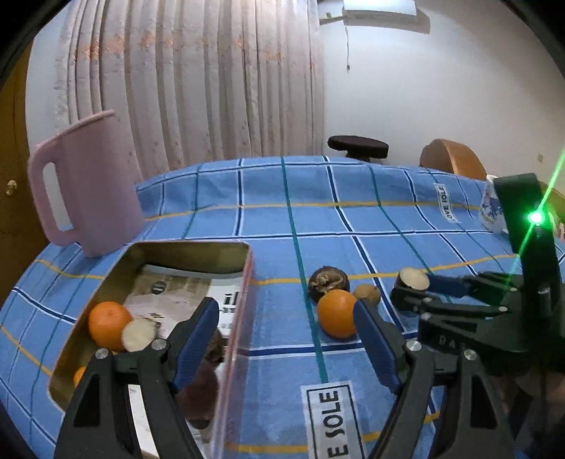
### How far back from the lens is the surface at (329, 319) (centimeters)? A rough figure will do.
The depth is 16 cm.

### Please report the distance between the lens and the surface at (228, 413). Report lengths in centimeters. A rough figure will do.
9 cm from the camera.

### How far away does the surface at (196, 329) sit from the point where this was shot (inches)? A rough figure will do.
I'd say 3 in.

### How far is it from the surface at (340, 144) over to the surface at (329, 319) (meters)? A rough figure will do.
Around 2.01 m, point to point.

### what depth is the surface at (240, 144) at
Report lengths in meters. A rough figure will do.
It's roughly 1.26 m from the lens.

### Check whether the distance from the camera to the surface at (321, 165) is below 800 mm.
Yes

